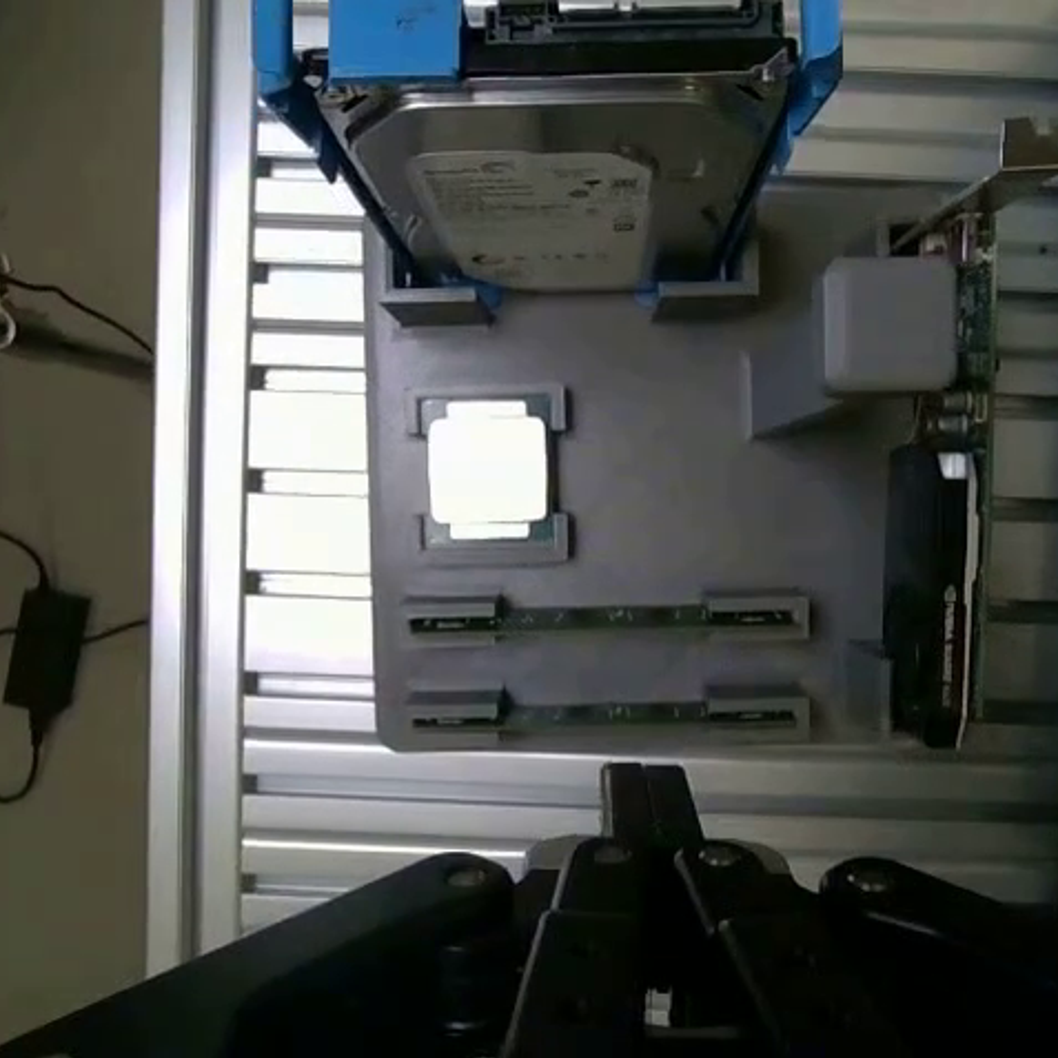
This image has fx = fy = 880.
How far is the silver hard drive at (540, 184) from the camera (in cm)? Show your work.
Physical span ≈ 9.7 cm
Edge pixels: (373, 189), (757, 178)
Apparent span = √((757 − 373)² + (189 − 178)²) = 384 px
Depth = focal length × physical span ÷ apparent span = 880 × 9.7 ÷ 384 = 22.2 cm
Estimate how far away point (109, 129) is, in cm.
115.6
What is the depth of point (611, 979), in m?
0.079
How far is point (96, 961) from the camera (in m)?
1.220
